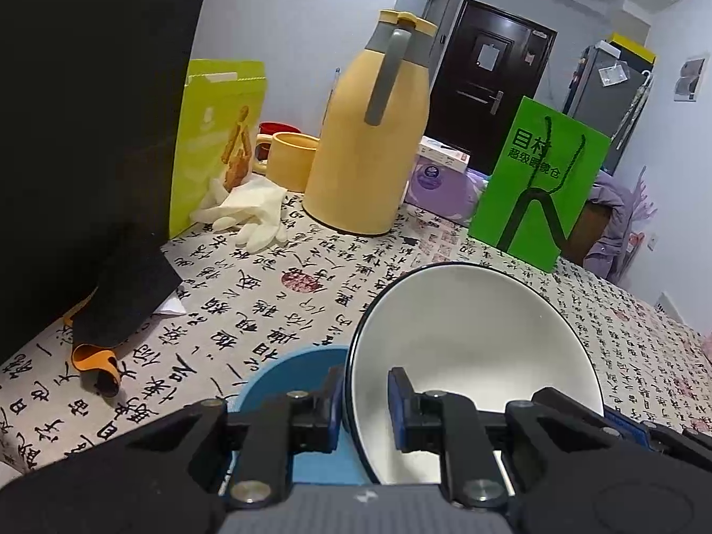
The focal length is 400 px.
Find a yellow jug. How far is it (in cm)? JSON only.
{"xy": [370, 138], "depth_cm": 49.6}
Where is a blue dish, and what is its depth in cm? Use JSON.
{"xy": [291, 376], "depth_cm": 23.4}
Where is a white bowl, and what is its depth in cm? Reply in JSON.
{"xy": [471, 345], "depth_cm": 18.0}
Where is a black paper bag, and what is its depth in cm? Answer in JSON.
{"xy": [52, 138], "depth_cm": 20.0}
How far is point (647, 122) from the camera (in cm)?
225.9
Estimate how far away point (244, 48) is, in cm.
278.0
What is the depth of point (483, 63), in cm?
423.9
